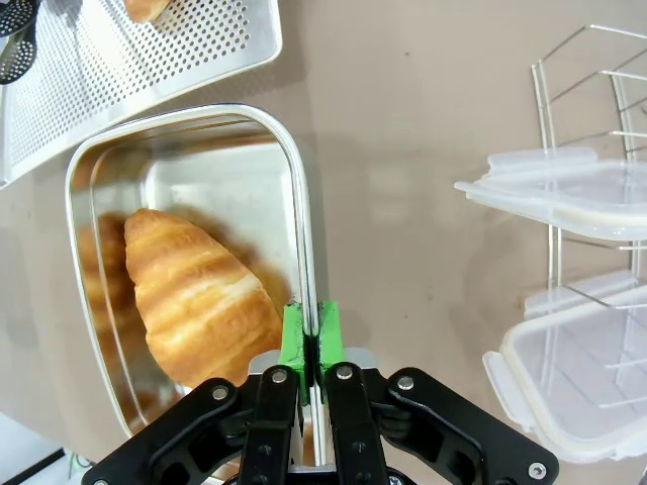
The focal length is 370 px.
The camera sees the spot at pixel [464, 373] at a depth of 0.305 meters.
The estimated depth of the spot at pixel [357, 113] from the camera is 0.297 meters.
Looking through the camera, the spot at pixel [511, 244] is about 0.282 meters away.
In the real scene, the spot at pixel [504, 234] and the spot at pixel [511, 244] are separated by 0.010 meters, point to point.
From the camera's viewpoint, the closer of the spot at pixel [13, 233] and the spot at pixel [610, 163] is the spot at pixel [610, 163].
